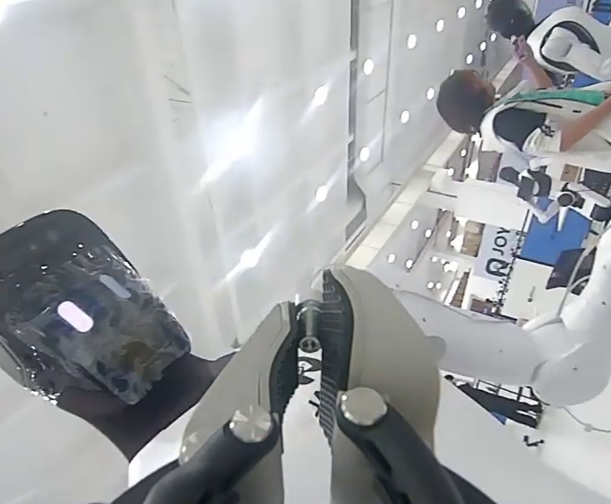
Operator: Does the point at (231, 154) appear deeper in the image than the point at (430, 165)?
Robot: no
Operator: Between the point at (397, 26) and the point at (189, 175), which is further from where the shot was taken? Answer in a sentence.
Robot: The farther one is the point at (397, 26).
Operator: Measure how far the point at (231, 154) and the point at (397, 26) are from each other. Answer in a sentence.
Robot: I get 2.95 metres.
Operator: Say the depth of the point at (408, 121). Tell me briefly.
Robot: Close to 6.38 metres.
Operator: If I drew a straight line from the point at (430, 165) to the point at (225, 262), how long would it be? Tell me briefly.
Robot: Best guess: 3.68 metres.
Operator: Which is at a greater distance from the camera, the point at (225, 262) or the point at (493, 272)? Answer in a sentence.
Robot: It's the point at (493, 272).
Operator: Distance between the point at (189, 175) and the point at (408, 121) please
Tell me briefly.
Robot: Somewhere around 3.73 metres.
